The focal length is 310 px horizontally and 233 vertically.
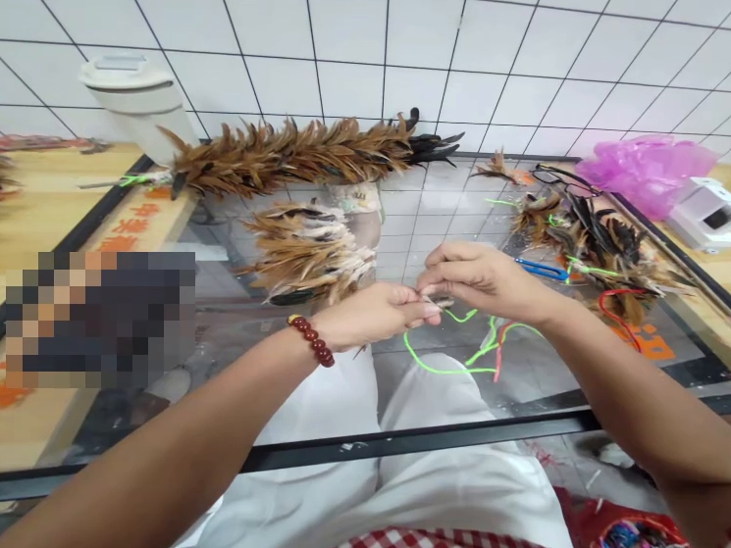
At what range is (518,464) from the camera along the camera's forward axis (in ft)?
1.355

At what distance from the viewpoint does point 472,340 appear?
3.836 ft

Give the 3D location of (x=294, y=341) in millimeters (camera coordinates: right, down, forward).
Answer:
(-48, 63, 233)

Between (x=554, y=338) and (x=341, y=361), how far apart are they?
1.060ft

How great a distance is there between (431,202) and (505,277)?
1.820ft

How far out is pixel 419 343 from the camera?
1074 mm

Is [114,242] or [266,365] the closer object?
[266,365]

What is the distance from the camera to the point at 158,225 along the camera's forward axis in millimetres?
430

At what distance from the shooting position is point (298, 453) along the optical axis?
25.2 cm

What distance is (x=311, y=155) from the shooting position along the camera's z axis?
1.484ft

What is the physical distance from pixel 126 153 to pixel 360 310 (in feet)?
1.892

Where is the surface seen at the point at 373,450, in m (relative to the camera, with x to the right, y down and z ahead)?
(0.009, 0.178, 0.248)

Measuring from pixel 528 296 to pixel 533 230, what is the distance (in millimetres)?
234

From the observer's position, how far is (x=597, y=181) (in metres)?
0.508

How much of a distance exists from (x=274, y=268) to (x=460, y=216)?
596 mm

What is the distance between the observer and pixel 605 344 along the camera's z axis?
22.9cm

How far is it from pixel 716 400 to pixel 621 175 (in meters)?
0.442

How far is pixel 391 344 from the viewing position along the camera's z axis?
3.529ft

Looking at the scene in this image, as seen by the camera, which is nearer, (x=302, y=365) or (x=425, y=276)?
(x=302, y=365)

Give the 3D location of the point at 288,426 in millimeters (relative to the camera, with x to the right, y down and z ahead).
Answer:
(-93, 257, 429)
